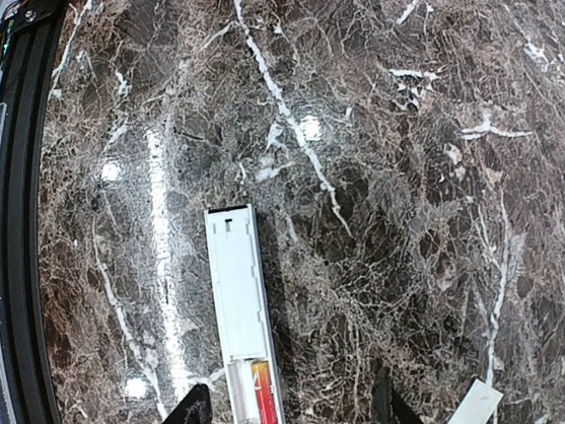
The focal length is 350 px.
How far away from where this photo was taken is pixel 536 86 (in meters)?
0.237

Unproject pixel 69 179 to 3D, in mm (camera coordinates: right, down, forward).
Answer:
(-171, -28, 242)

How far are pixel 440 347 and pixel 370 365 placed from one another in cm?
5.0

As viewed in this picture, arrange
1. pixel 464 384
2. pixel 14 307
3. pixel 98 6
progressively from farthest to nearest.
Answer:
pixel 98 6 → pixel 14 307 → pixel 464 384

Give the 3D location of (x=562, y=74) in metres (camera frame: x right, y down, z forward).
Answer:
(0.265, -0.134, 0.239)

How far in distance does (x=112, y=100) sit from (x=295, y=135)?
0.509 feet

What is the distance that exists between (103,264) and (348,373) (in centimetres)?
18.6

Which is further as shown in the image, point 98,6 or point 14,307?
point 98,6

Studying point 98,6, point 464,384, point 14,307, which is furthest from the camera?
point 98,6

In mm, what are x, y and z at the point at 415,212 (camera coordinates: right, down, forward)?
(89, 0, 222)

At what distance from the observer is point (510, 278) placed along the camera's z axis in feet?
0.684

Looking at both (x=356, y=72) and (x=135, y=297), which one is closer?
(x=135, y=297)

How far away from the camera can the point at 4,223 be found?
0.782ft

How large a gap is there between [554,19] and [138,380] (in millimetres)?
511

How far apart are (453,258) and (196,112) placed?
0.691 feet

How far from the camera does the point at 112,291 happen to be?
22.3cm

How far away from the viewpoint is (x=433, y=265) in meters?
0.214

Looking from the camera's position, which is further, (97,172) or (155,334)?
(97,172)

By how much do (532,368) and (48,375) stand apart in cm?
37.4

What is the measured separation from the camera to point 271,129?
0.785 feet

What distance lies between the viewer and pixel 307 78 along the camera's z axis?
0.808 ft

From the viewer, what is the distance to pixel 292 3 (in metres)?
0.263

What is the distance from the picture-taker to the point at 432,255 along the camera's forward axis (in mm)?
216
